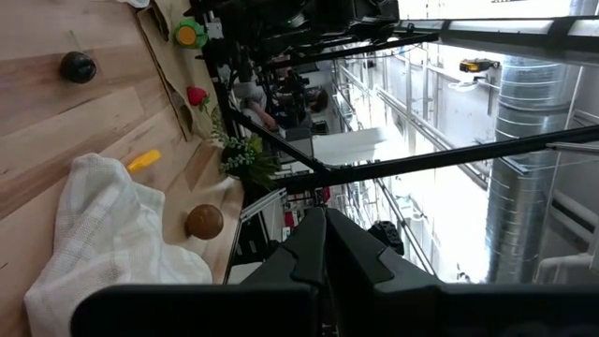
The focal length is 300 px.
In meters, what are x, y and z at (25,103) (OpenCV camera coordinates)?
(-0.199, -0.049, 0.217)

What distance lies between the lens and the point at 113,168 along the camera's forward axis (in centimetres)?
24.4

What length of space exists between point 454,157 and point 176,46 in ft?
2.24

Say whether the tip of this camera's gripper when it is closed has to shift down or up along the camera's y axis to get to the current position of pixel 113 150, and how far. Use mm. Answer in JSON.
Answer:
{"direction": "up", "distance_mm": 40}

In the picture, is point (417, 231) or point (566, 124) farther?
point (417, 231)

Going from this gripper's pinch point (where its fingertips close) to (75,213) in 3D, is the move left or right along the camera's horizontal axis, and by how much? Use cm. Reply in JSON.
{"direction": "left", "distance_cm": 17.9}

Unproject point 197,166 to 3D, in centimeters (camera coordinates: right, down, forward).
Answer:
(-17.9, -0.9, 51.9)

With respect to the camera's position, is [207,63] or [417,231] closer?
[207,63]

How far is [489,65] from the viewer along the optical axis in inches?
108.92

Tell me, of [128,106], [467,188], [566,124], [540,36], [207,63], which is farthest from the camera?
[467,188]

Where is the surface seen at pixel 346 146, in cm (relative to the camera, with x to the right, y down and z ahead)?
(62.4, -34.2, 419.6)

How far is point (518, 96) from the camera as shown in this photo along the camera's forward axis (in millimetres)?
1928

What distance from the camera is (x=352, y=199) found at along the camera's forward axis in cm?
438.0

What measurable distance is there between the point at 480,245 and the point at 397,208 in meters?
1.25

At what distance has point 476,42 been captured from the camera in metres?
2.08

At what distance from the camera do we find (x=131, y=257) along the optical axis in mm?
211

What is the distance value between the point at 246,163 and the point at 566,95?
211.9 centimetres

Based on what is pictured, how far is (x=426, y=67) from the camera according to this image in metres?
3.65

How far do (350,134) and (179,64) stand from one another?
12.742 ft

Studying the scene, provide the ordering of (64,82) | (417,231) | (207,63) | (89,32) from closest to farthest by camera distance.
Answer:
(64,82) → (89,32) → (207,63) → (417,231)

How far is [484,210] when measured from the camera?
9.823ft

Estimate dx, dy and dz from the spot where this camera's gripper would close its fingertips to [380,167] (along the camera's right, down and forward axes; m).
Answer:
(0.196, -0.030, 0.683)

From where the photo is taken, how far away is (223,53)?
2.239 feet

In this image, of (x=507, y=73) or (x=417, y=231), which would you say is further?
(x=417, y=231)

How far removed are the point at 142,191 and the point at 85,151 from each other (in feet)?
0.24

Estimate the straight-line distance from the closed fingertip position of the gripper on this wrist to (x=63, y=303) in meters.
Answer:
0.18

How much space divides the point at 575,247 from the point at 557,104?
40.00 inches
